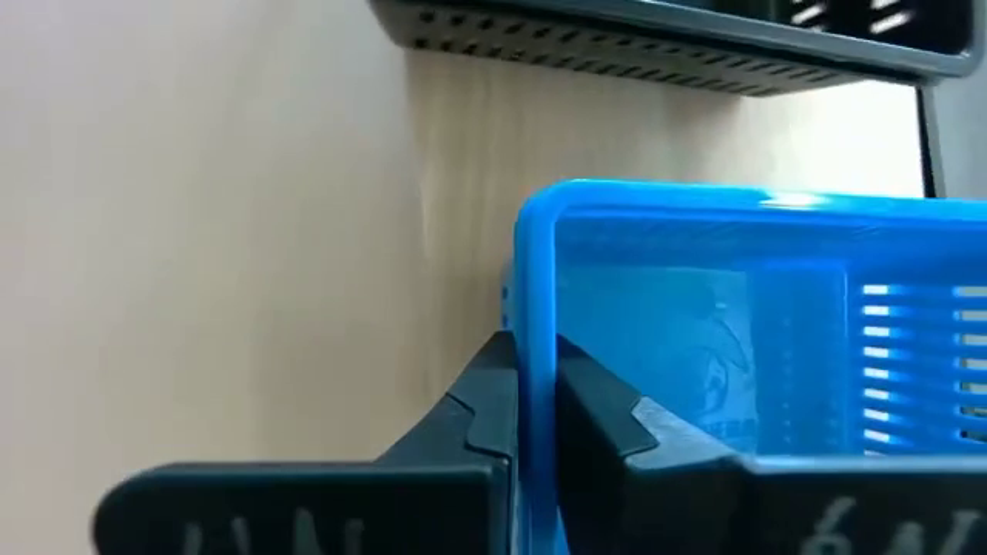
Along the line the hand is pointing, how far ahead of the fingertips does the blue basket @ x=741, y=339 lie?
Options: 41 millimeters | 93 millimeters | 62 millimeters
62 millimeters
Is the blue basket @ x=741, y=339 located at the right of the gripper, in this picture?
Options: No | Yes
Yes
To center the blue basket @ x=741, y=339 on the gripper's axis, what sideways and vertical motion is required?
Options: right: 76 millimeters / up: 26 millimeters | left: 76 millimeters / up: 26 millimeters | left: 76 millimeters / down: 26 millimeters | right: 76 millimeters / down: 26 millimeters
right: 76 millimeters / down: 26 millimeters
